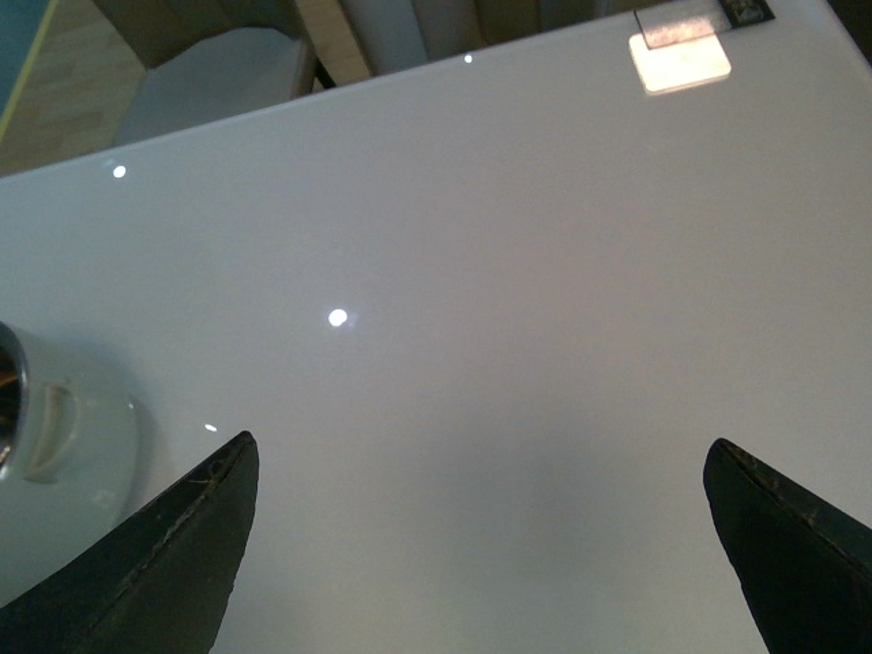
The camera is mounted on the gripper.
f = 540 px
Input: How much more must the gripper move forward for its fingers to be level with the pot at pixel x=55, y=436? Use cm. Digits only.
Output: 24.1
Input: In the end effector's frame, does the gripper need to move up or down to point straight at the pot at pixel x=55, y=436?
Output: down
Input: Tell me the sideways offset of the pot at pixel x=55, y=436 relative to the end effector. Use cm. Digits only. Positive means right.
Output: -30.2
